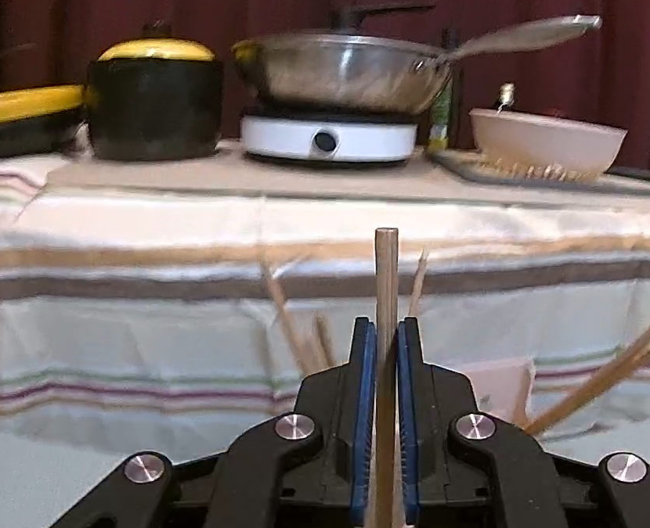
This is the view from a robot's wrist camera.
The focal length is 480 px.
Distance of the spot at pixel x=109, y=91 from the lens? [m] 0.597 metres.
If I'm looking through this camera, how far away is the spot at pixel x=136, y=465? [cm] The depth is 7.1 centimetres.
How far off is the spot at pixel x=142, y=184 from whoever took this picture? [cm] About 55.2 centimetres from the camera.
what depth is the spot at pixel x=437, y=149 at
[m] That's 0.890 metres.
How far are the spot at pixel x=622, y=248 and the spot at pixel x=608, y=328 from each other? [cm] approx 11.0 centimetres
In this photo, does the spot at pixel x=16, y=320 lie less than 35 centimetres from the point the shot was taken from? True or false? False.
